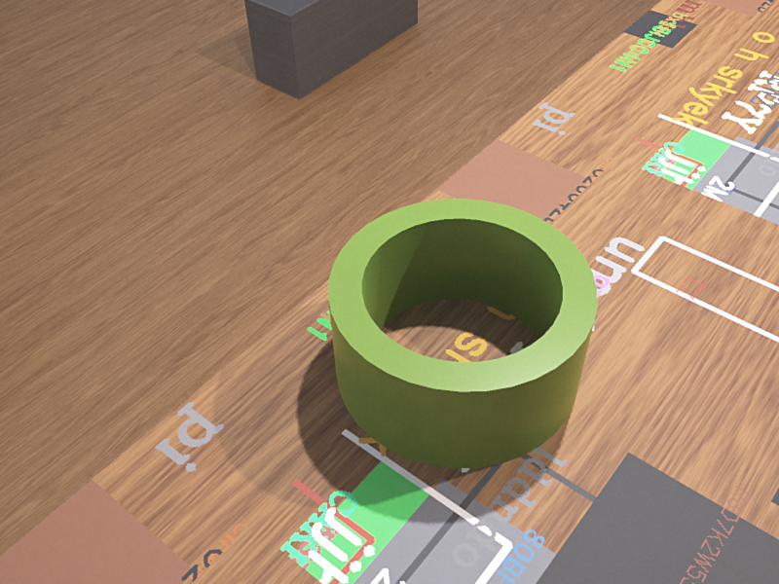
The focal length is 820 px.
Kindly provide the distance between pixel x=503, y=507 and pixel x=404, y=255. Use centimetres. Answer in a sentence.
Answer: Between pixel x=503, y=507 and pixel x=404, y=255, the distance is 11.0 cm.
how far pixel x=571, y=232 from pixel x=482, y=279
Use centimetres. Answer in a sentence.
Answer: In the real scene, pixel x=571, y=232 and pixel x=482, y=279 are separated by 6.8 cm, point to point.
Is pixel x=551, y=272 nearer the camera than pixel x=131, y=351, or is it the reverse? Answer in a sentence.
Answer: For pixel x=551, y=272 versus pixel x=131, y=351, closer to the camera is pixel x=551, y=272.
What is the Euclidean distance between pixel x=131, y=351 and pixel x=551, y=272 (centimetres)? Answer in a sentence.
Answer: The Euclidean distance from pixel x=131, y=351 to pixel x=551, y=272 measures 129.0 cm.
